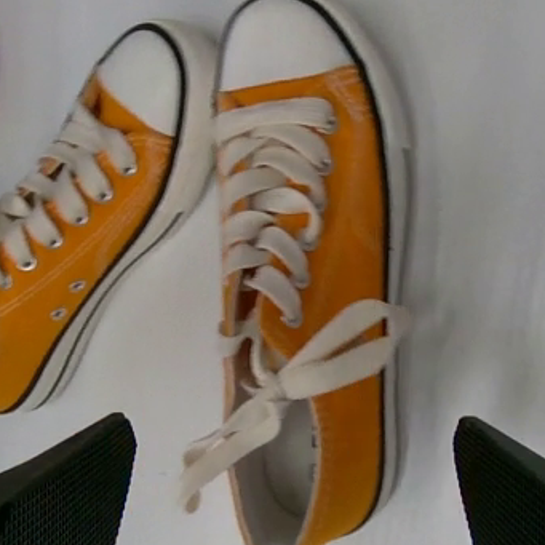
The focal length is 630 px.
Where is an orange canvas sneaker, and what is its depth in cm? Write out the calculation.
Pixel: (310, 138)
Edge pixels: (223, 272), (398, 288)
Size in pixels = √((398 - 223)² + (288 - 272)²) = 176 px
Actual size ≈ 7.6 cm
Distance = focal length × actual size / size in pixels = 630 × 7.6 / 176 = 27.2 cm
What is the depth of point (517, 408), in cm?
27.3
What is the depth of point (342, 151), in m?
0.258
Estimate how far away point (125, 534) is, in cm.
37.4
